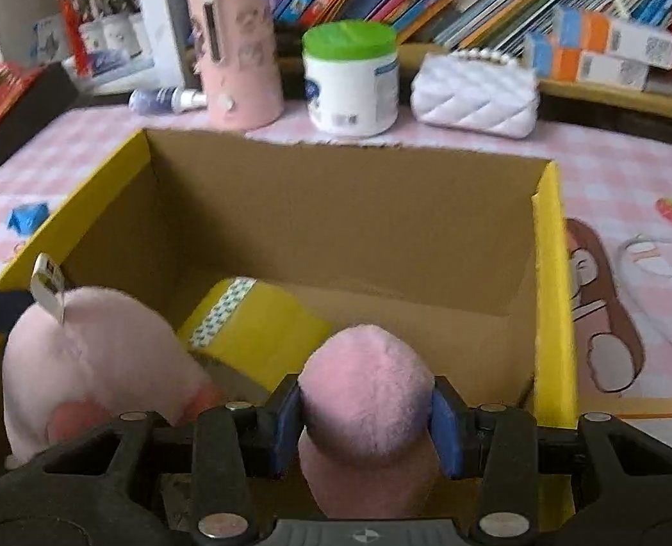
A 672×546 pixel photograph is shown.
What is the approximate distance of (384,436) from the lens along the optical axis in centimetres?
11.6

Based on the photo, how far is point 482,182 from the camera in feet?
0.749

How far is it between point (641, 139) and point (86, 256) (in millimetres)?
547

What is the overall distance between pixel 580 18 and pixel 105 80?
2.255 ft

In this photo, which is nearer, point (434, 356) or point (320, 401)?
point (320, 401)

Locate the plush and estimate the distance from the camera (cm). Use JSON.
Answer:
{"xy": [368, 392], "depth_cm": 12.0}

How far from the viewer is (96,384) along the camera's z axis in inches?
5.23

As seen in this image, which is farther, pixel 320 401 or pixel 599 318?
pixel 599 318

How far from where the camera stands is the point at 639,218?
353mm

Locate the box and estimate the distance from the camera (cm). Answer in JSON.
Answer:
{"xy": [348, 207], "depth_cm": 26.3}

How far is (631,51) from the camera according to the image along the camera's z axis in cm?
42.0

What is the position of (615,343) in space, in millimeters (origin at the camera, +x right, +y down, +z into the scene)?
(180, 46, 270)

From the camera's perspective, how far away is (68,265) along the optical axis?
0.731 feet

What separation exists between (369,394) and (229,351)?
0.284ft

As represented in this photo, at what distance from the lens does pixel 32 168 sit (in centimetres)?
50.1

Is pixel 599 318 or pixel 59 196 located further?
pixel 59 196

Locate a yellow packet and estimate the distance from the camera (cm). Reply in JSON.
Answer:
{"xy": [259, 328], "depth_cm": 19.6}

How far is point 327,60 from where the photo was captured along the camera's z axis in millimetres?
409

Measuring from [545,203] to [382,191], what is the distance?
86 millimetres

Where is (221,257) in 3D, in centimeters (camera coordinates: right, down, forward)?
(-7.9, -1.1, 32.6)
